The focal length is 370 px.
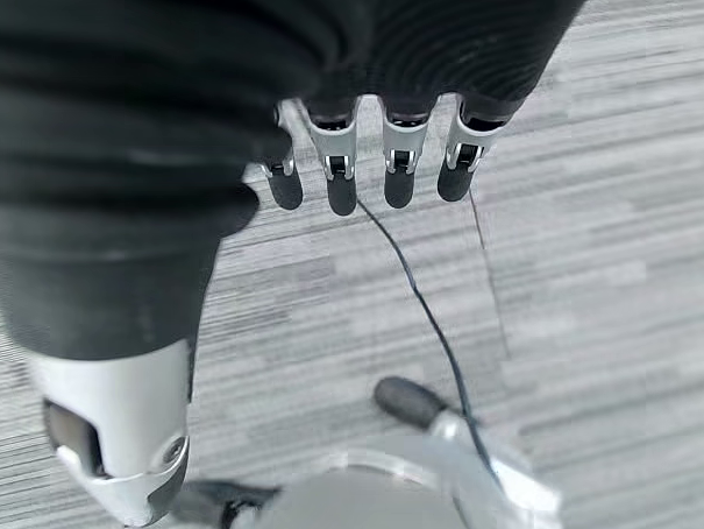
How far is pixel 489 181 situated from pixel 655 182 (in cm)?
25.7

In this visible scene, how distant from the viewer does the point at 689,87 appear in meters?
0.627

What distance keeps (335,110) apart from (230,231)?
2.62 inches

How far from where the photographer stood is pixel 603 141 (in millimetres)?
613

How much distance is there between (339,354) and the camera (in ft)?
1.857

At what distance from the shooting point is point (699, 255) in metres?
0.599

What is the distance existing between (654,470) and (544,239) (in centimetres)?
39.8

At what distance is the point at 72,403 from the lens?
0.213ft

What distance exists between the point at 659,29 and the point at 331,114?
31.31 inches

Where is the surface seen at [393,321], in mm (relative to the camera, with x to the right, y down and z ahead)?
(66, 89, 577)

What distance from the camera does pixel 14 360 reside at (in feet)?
1.786

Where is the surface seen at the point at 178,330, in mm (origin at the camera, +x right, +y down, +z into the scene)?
(-34, 13, 70)

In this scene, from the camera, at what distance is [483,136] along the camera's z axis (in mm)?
144

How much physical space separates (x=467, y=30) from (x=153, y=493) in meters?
0.123

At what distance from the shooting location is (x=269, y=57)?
57 mm

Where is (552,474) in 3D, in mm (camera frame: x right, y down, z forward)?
(308, 325, 569)

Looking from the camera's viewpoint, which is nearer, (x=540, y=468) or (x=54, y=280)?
(x=54, y=280)

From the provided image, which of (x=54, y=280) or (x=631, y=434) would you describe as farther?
(x=631, y=434)

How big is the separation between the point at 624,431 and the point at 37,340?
29.62 inches

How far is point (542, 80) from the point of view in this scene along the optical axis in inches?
24.50

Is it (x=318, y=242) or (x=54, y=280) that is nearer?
(x=54, y=280)
